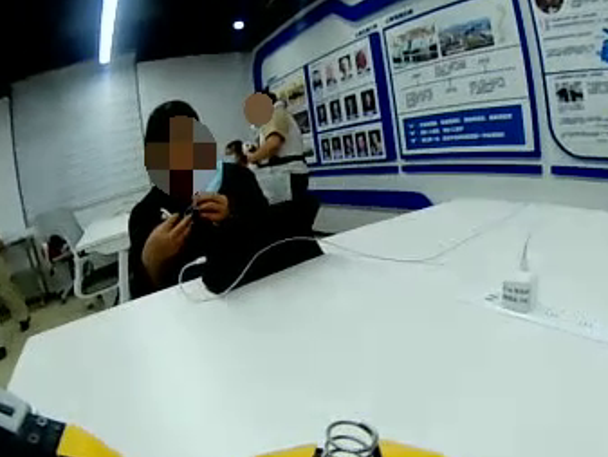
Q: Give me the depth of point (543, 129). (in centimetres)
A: 180 centimetres.
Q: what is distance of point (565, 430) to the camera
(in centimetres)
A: 18 centimetres.
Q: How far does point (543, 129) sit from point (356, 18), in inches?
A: 74 inches.
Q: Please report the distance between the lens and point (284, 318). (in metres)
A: 0.47 metres.
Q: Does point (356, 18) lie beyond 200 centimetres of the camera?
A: Yep.
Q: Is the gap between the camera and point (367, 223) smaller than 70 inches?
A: Nope.
